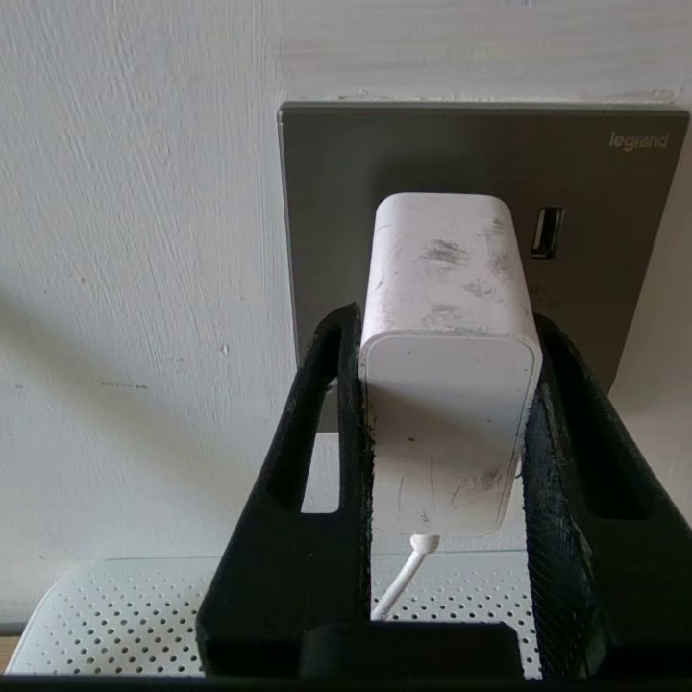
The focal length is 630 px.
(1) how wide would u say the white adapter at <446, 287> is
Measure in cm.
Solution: 2.9 cm
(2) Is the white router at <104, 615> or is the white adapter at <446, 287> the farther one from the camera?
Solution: the white router
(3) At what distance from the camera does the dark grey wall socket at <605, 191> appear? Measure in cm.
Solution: 14.3 cm
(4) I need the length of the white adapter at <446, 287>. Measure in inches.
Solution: 2.8 in
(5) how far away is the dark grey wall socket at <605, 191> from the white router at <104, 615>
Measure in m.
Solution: 0.191 m
